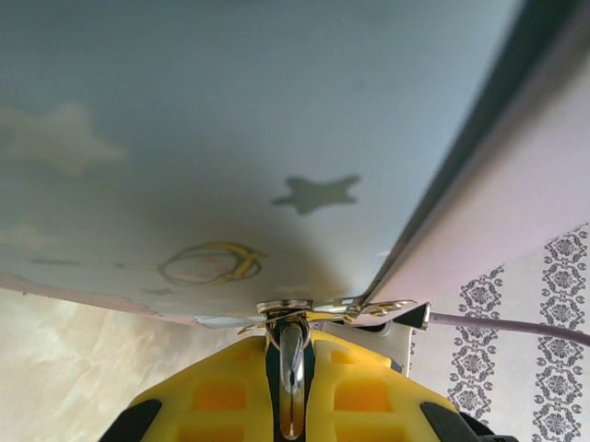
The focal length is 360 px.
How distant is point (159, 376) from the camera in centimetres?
20.6

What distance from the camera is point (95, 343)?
0.142m

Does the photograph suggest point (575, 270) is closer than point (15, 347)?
No

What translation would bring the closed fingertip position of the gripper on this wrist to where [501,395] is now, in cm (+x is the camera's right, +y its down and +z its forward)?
(35.5, 25.2, 50.5)

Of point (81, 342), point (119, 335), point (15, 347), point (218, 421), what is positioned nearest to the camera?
point (218, 421)

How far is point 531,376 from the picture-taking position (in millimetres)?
601

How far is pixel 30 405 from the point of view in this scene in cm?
11.6

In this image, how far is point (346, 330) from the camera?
200 mm

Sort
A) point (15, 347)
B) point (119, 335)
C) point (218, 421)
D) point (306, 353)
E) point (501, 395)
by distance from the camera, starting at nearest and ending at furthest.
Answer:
point (218, 421)
point (306, 353)
point (15, 347)
point (119, 335)
point (501, 395)

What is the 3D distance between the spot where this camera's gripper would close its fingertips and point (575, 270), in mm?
747

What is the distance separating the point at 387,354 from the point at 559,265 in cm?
62.5

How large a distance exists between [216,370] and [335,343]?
28 mm

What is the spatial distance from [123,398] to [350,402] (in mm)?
147

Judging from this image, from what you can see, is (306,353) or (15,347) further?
(15,347)

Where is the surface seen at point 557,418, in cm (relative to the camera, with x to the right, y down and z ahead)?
(43.3, 31.4, 58.0)

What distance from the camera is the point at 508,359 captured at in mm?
612

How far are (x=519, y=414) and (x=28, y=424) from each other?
2.316 feet

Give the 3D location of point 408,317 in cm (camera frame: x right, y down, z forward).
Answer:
(6.6, 5.2, 20.0)

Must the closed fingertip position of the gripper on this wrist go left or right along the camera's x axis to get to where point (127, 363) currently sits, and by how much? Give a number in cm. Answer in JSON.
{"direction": "left", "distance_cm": 7.7}

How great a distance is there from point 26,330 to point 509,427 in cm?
71.4

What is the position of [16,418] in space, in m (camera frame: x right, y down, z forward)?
(-0.085, 0.060, 0.112)

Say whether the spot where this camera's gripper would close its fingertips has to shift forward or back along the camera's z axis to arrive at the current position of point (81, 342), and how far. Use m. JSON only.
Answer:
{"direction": "forward", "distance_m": 0.040}

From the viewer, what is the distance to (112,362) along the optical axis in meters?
0.157

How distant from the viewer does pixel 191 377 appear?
0.070 meters

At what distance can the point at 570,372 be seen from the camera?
0.595 meters

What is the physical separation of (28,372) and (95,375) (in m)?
0.037
